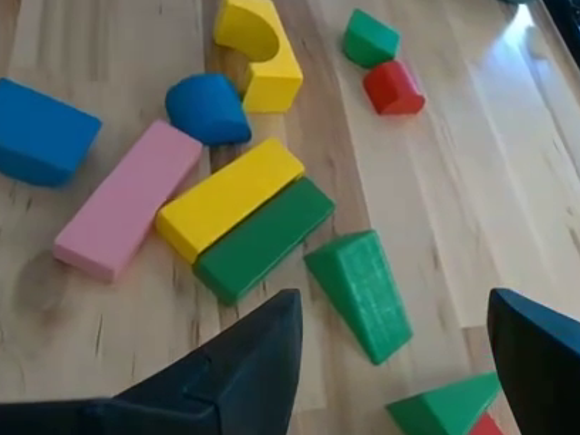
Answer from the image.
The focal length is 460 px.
(1) Is it untrue that the pink bar at (x=127, y=201) is not left of the yellow arch at (x=256, y=50)?
Solution: yes
(2) From the camera's view, a person staring at the yellow arch at (x=256, y=50) hears 'look at the pink bar at (x=127, y=201)'. Which way do they turn, left or right?
Solution: left
(3) If the robot must leave behind whichever item appears nearer the bottom of the photo, which of the yellow arch at (x=256, y=50) or the pink bar at (x=127, y=201) does it take?
Solution: the yellow arch
